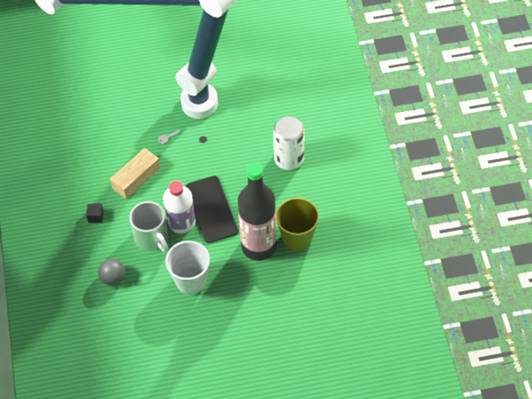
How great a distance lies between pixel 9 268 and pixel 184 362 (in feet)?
1.44

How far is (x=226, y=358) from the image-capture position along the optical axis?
8.165ft

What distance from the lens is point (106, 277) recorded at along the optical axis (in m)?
2.54

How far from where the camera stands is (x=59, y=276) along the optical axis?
2.60 metres

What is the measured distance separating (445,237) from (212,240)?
3.313ft

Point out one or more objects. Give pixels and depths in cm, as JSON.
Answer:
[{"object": "ball", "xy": [111, 272], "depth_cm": 253.9}, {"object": "block", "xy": [95, 213], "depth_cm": 264.1}]

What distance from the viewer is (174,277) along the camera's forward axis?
2499 millimetres

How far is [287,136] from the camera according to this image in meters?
2.62

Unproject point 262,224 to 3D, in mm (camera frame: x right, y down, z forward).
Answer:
(-8, 51, 2479)

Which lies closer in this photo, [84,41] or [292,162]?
[292,162]

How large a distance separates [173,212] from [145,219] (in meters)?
0.10

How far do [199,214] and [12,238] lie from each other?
0.41m

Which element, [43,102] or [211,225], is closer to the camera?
[211,225]

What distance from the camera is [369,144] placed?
275.6cm

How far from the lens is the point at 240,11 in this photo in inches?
116.86

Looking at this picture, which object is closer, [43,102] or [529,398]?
[43,102]

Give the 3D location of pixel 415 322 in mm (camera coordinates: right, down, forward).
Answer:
(307, 253, 2522)

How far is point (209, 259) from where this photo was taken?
2.50 m
